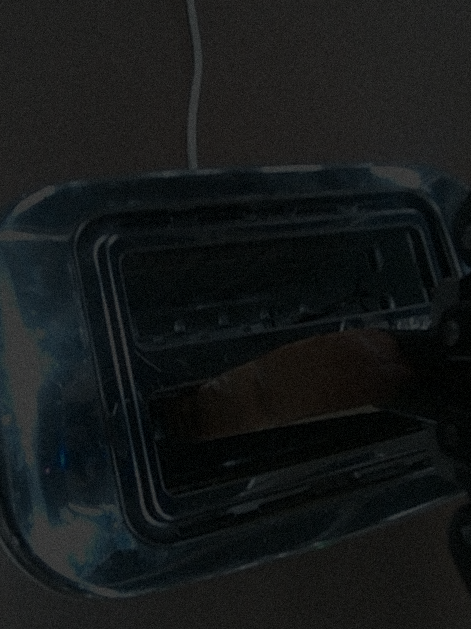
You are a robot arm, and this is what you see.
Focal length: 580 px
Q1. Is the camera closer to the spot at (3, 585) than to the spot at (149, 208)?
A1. no

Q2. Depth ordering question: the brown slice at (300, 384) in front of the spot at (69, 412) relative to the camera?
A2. yes

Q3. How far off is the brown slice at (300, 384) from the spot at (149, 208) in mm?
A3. 103mm

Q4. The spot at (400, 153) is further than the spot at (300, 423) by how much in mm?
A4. 295mm

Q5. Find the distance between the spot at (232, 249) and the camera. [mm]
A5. 246mm

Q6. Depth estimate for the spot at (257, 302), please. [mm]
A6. 337mm

